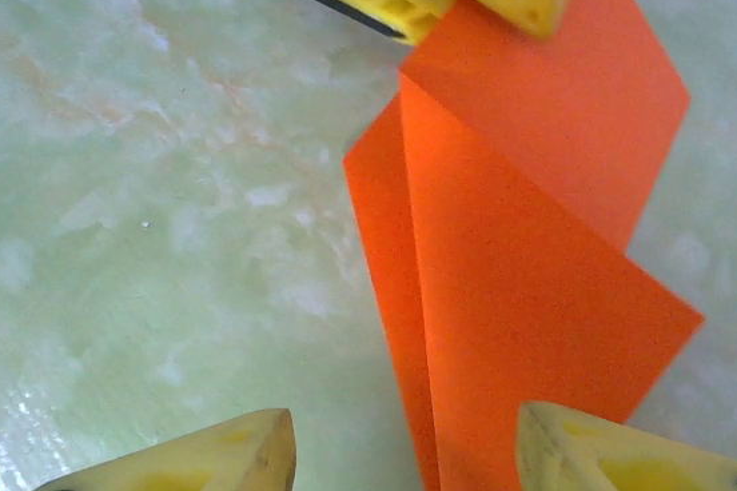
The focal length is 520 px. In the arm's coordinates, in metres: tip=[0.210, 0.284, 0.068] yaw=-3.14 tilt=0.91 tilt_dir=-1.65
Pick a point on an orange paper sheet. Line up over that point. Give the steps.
Orange paper sheet: at (501, 187)
Spot straight below the gripper: (386, 452)
Offset right in the picture ≈ 0.026 m
Offset up in the picture ≈ 0.059 m
Picture right, in the arm's axes = (cos(yaw), sin(yaw)) = (cos(-3.14), sin(-3.14)) = (-1.000, -0.002)
Picture up, in the arm's axes = (-sin(yaw), cos(yaw)) = (0.002, -1.000)
Move = offset right * picture right + offset up * picture up = 0.026 * (-1.000, -0.002) + 0.059 * (0.002, -1.000) = (-0.026, -0.059) m
Target = tip + move = (0.210, 0.284) + (-0.026, -0.059) = (0.184, 0.225) m
Distance to move = sqrt((-0.026)^2 + (-0.059)^2) = 0.064 m
Already lined up (within 0.02 m)? 0.064 >= 0.02, so no
